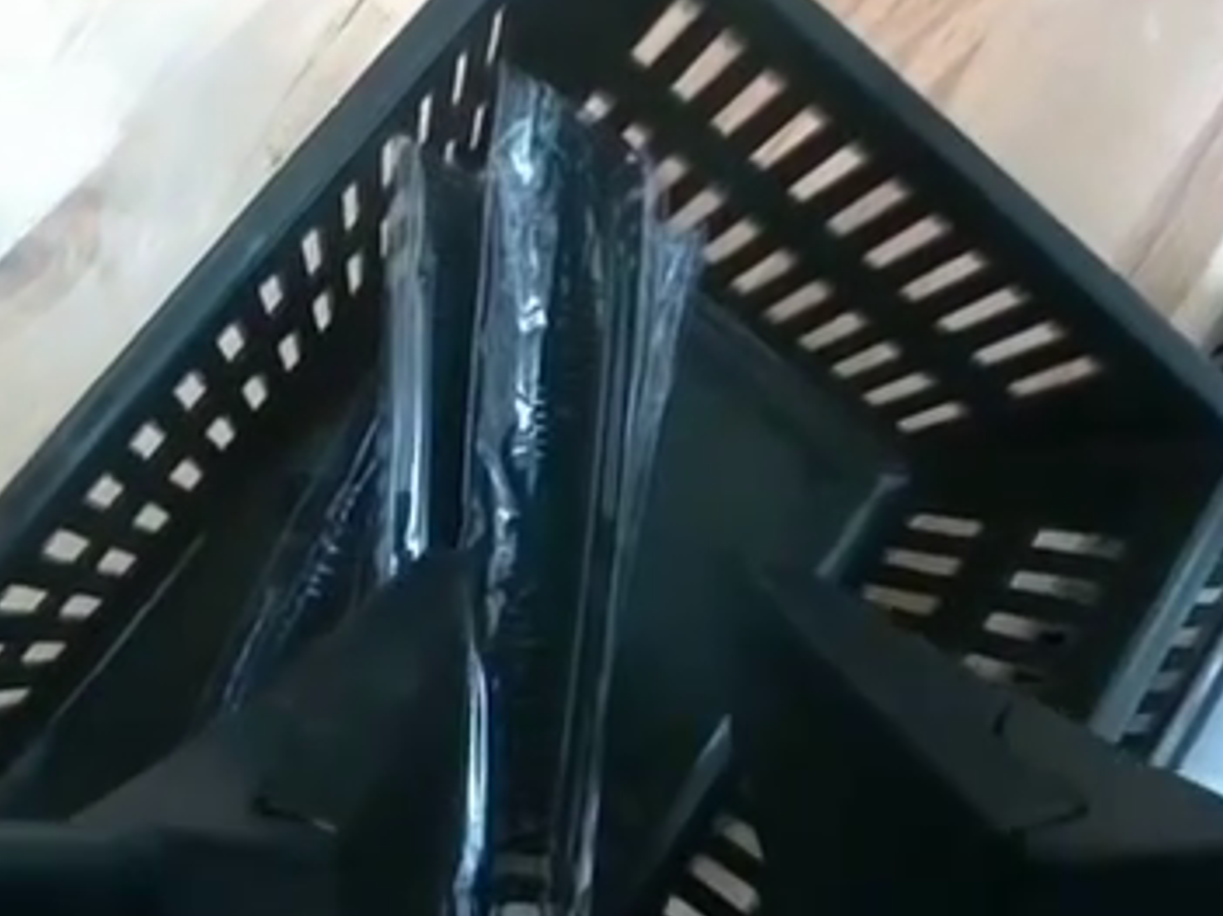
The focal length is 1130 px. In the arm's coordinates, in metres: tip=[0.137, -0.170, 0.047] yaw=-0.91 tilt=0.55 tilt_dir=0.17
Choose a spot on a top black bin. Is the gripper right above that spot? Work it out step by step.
Top black bin: at (956, 290)
Going straight down, the gripper lands at: (461, 584)
Error right in the picture ≈ 0.058 m
Error up in the picture ≈ 0.039 m
Picture right, in the arm's axes = (cos(yaw), sin(yaw)) = (cos(-0.91), sin(-0.91)) = (0.614, -0.790)
Picture up, in the arm's axes = (-sin(yaw), cos(yaw)) = (0.790, 0.614)
Move = error right · picture right + error up · picture up = 0.058 · (0.614, -0.790) + 0.039 · (0.790, 0.614) = (0.066, -0.022) m
New position = tip + move = (0.137, -0.170) + (0.066, -0.022) = (0.203, -0.192) m
Distance to move = √(0.066² + (-0.022)²) = 0.070 m
Lined up (within 0.02 m)? 0.070 ≥ 0.02, so no
